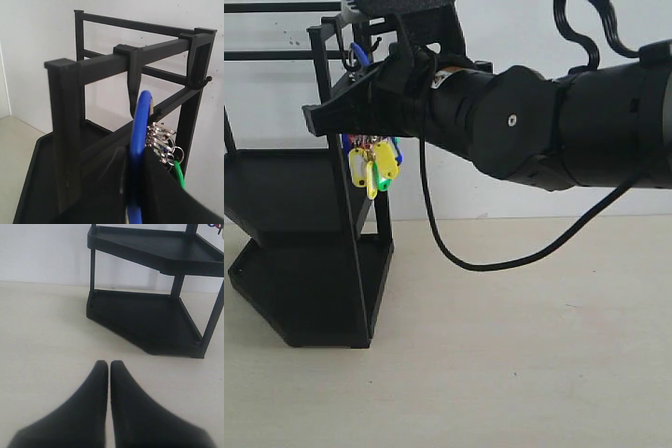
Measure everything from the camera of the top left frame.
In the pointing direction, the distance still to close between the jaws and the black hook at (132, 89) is 1.6 inches.
